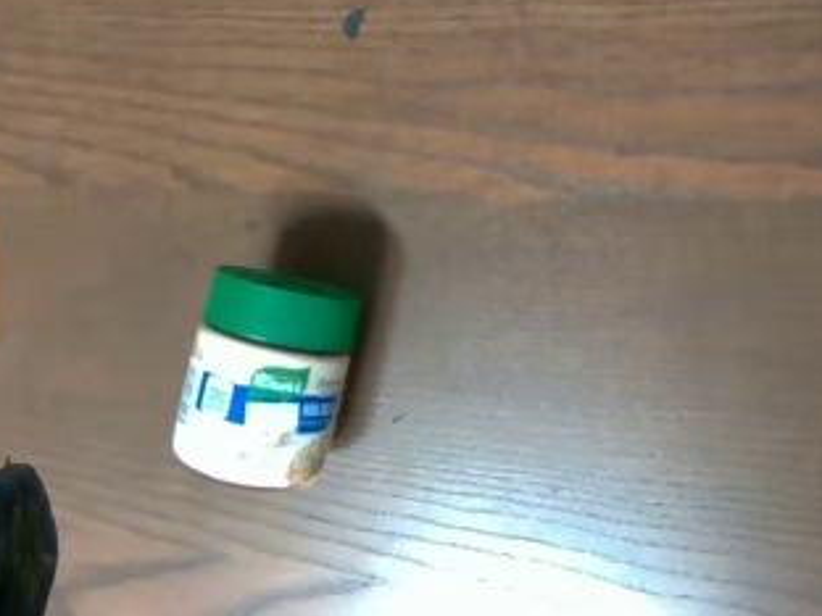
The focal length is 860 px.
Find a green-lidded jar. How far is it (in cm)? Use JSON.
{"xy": [280, 319], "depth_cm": 35.0}
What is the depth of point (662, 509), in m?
0.362
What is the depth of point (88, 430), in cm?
44.4
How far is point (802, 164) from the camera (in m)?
0.356
